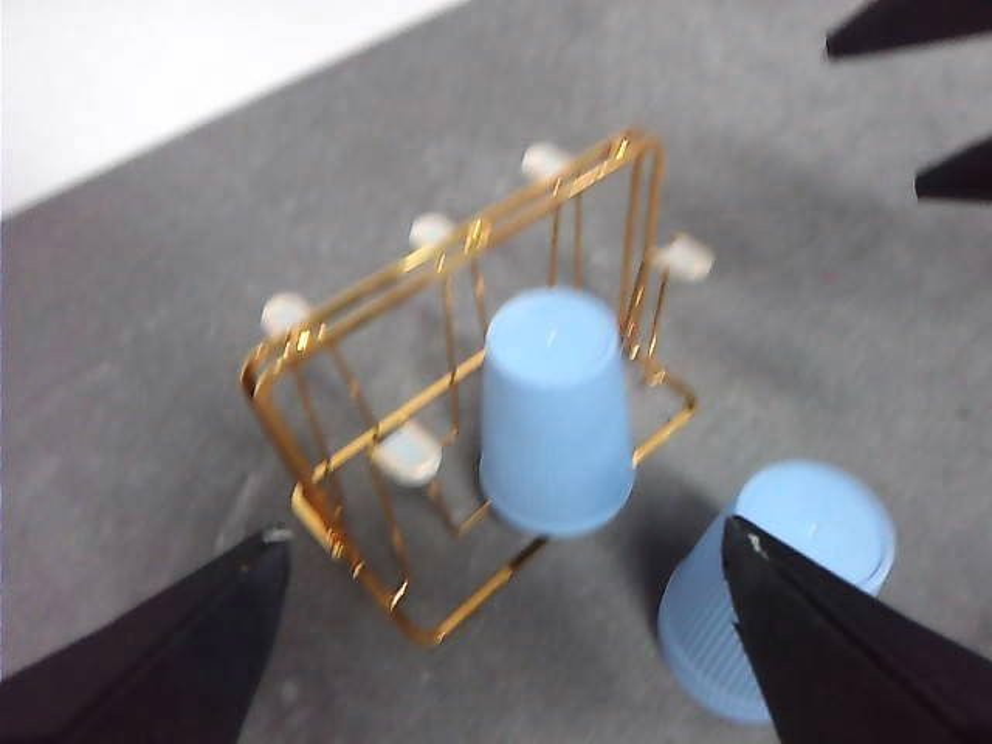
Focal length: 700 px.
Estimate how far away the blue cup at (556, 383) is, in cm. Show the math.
Physical size ≈ 12.1 cm
Edge pixels: (556, 287), (556, 535)
Size in pixels = 535 − 287 = 248 px
Depth = focal length × physical size / size in pixels = 700 × 12.1 / 248 = 34.2 cm
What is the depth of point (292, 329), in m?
0.270
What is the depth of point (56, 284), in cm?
53.7
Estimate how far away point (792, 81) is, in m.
0.672
